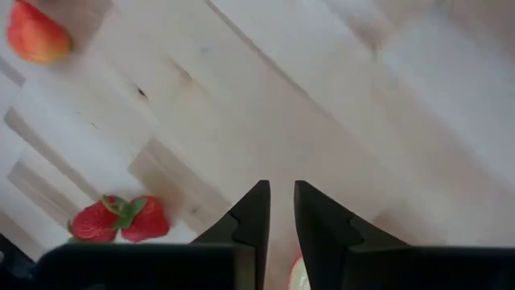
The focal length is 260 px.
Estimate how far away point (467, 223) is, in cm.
17.0
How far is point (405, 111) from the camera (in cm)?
16.0
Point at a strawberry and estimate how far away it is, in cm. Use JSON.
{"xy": [149, 226], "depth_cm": 18.4}
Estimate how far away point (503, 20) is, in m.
0.14
